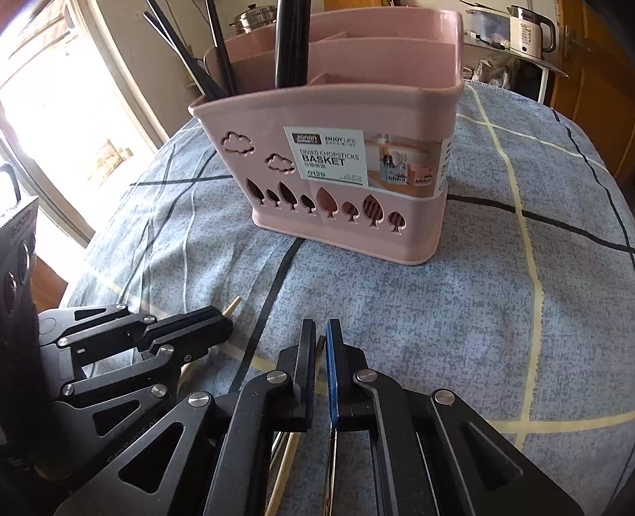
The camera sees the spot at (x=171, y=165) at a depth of 31.2 cm.
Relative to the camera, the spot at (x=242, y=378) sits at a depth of 13.1 cm.
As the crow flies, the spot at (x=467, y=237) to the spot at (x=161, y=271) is 24.6 cm.
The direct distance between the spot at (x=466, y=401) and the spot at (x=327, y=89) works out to 15.6 cm.
